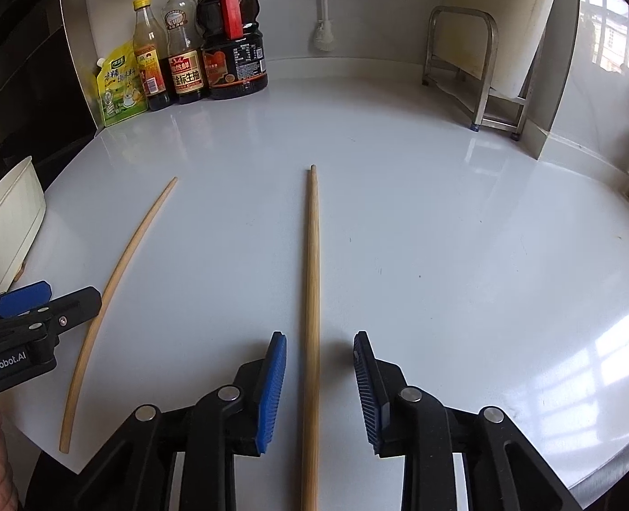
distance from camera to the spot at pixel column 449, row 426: 63 millimetres
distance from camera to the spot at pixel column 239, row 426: 65 millimetres
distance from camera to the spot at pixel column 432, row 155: 237 millimetres
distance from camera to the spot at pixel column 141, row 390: 112 millimetres
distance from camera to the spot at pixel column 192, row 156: 258 millimetres
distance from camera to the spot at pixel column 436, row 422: 59 millimetres
